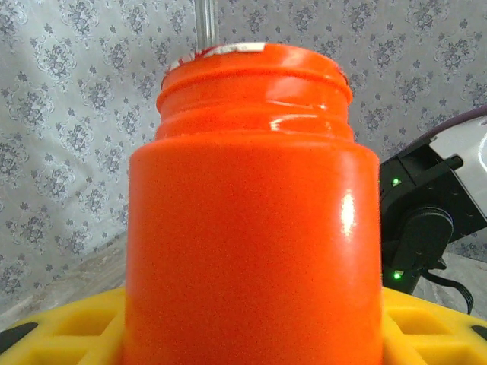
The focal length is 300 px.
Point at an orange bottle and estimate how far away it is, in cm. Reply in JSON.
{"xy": [254, 261], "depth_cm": 4.3}
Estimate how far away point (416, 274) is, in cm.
25.5
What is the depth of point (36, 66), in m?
0.462
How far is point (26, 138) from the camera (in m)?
0.470
